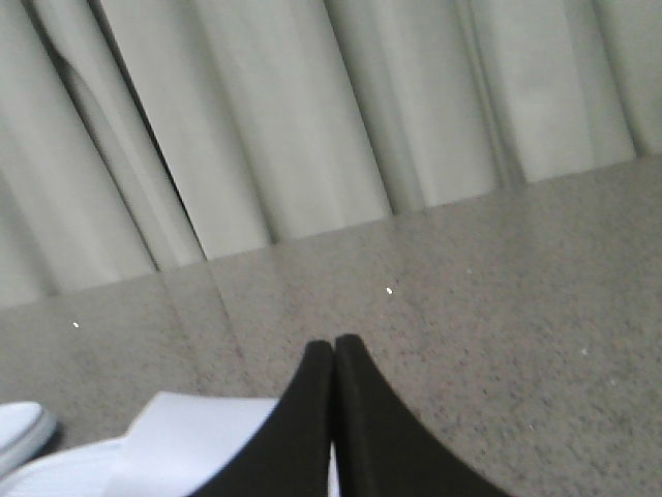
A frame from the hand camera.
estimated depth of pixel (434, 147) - 62.5 cm
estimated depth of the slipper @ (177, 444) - 25.3 cm
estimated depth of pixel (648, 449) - 24.0 cm
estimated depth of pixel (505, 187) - 63.6 cm
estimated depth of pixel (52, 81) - 64.7 cm
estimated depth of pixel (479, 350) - 34.4 cm
